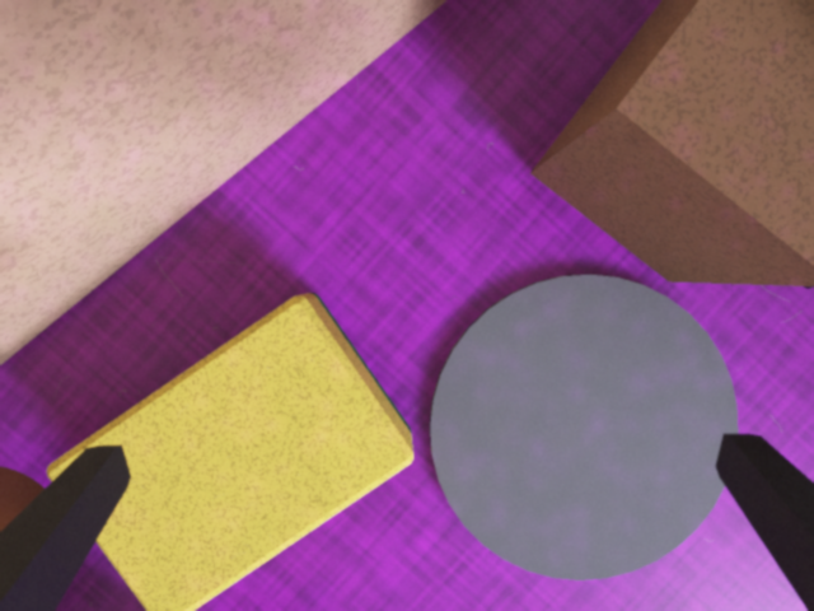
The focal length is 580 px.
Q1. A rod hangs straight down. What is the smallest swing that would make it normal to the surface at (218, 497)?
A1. About 0 deg

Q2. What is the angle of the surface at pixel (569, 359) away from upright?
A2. About 90 deg

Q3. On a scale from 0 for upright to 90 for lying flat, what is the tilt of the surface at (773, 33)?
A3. About 90 deg

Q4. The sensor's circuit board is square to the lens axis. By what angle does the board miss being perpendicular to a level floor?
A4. About 87 deg

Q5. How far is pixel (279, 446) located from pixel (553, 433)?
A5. About 9 centimeters

